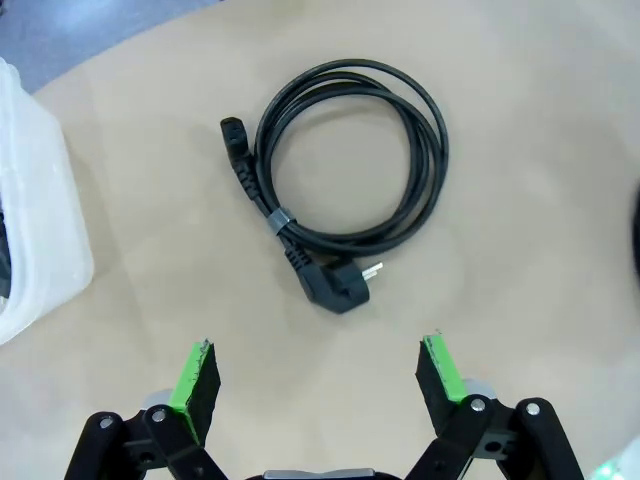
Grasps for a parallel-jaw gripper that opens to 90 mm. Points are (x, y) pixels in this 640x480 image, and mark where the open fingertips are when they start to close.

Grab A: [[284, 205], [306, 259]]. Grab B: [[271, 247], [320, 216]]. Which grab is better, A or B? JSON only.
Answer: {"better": "B", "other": "too_narrow"}

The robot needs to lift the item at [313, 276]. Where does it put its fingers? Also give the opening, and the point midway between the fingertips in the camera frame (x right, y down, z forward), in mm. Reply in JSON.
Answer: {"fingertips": [[246, 246], [329, 202]], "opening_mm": 70, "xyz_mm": [-23, -16, 269]}

